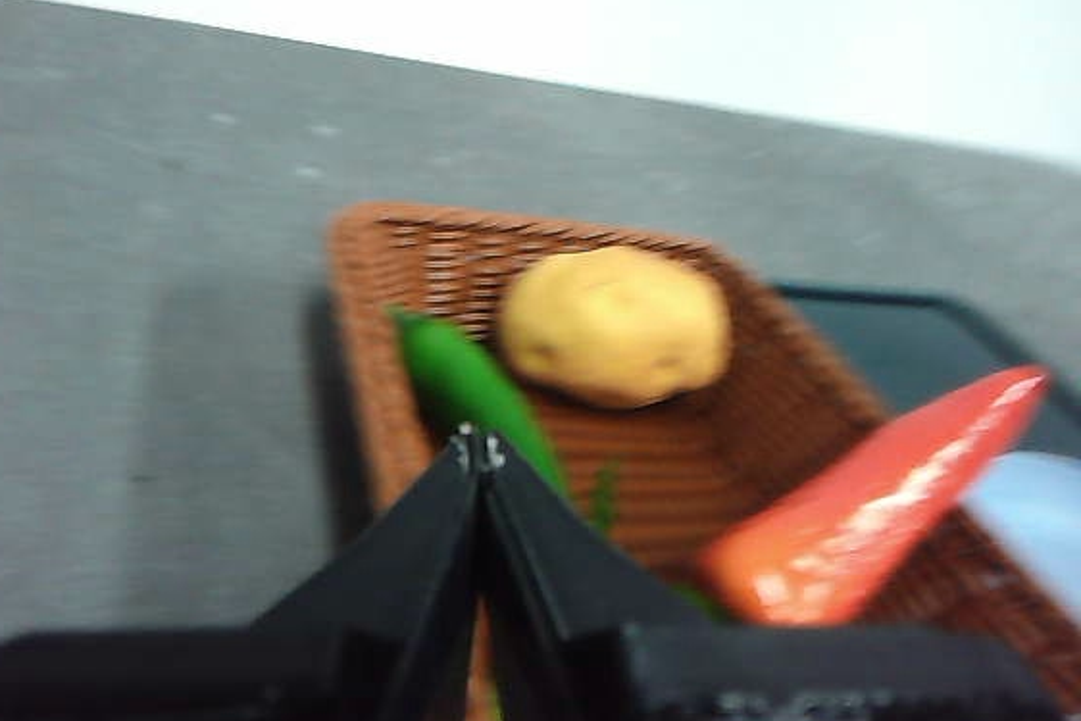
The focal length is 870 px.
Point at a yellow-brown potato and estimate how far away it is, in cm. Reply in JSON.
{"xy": [614, 325], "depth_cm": 33.3}
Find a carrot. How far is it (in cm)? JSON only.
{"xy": [870, 498], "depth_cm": 25.8}
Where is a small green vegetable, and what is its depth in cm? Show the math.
Location: (476, 391)
Opposite edges: (439, 439), (511, 381)
Size in the image = sqrt((511 - 439)**2 + (439 - 381)**2) = 92 px
True size ~ 3.4 cm
Depth = focal length * true size / size in the image = 870 * 3.4 / 92 = 32.2 cm
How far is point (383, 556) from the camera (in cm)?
9.1
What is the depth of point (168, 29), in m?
0.687
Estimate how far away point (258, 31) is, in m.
0.735
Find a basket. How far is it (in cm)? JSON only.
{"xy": [429, 254], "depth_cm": 37.3}
